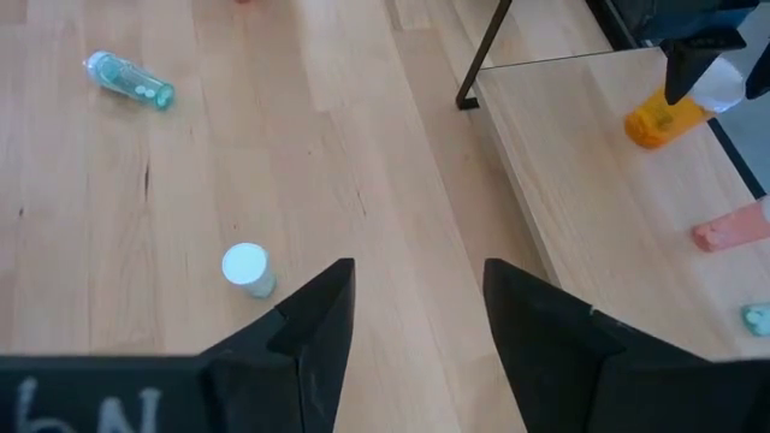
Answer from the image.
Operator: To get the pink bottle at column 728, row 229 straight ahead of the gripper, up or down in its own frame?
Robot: down
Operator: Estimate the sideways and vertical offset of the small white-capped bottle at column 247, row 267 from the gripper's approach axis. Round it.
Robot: left by 9 centimetres; down by 6 centimetres
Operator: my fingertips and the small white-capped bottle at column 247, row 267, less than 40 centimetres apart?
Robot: yes
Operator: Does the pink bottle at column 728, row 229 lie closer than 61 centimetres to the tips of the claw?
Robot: yes
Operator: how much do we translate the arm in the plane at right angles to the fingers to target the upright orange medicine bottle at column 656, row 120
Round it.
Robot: right by 20 centimetres; up by 2 centimetres
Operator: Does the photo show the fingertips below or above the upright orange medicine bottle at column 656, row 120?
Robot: below
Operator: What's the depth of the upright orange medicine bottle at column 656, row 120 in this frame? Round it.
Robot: ~31 centimetres
